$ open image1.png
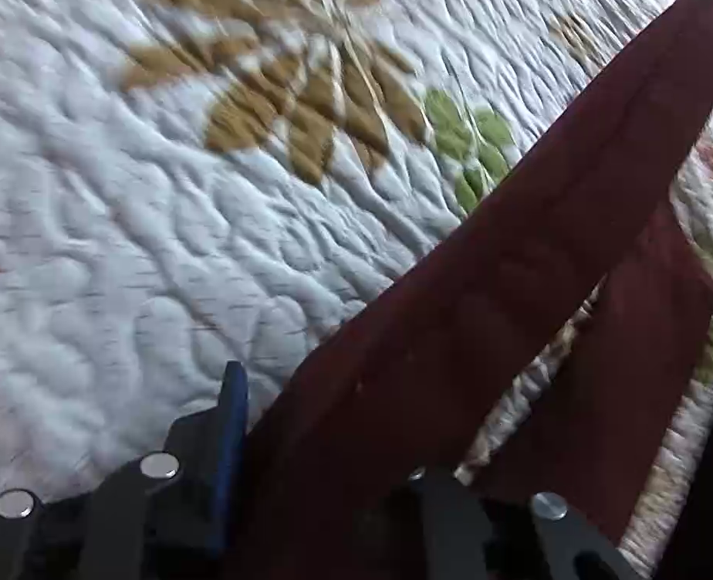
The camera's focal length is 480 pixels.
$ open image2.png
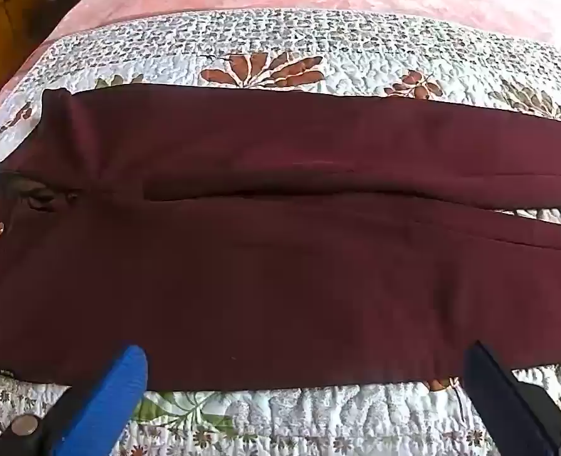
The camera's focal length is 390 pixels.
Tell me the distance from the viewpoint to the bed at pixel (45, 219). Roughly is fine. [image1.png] Maybe 13 cm.
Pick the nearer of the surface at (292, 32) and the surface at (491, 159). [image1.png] The surface at (292, 32) is nearer the lens.
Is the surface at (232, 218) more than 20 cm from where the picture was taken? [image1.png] no
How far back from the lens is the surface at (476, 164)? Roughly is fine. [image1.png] Roughly 22 cm from the viewpoint.
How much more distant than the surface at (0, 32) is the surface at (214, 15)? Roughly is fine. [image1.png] I'd say 5 cm.
